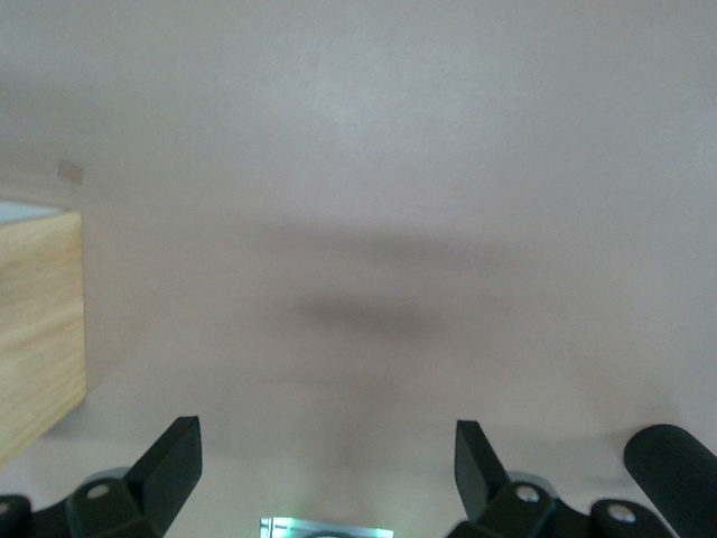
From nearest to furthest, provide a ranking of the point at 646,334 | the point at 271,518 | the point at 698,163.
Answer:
1. the point at 698,163
2. the point at 646,334
3. the point at 271,518

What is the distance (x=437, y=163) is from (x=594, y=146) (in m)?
0.176

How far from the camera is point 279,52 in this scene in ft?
1.528

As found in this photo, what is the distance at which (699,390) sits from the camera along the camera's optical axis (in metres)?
0.558

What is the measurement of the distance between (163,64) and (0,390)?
0.381 meters

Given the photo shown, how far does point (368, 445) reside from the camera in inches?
23.39

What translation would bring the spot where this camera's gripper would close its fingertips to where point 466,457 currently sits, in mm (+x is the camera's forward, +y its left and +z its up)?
(-32, -43, 2)

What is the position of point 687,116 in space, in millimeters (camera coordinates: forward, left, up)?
(471, -357, 170)

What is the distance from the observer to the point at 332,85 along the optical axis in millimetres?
474

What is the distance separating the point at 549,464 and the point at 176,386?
520 mm

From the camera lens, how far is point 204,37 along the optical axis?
18.28 inches

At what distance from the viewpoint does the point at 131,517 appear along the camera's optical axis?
96 millimetres

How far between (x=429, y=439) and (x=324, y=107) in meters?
0.447

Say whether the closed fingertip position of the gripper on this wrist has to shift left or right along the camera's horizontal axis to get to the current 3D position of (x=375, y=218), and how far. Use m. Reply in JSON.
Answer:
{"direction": "right", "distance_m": 0.028}

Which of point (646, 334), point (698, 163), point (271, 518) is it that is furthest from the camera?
point (271, 518)

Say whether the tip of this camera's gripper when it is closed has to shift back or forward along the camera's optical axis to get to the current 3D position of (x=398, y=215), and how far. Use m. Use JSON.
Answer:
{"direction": "forward", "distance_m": 0.345}

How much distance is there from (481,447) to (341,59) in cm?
44.4

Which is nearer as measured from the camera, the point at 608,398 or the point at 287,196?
the point at 287,196

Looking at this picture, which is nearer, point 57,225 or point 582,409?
point 57,225

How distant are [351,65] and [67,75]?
316 mm

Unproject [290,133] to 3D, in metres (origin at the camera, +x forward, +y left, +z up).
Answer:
(0.488, 0.080, 0.154)

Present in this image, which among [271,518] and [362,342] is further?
[271,518]

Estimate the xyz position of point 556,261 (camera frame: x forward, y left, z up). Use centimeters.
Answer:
(51.8, -23.4, 1.1)

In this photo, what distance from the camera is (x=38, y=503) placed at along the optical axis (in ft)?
2.090

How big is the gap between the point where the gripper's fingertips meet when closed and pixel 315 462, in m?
0.490

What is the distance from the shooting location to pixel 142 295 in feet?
1.789

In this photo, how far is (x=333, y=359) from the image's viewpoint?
561 mm
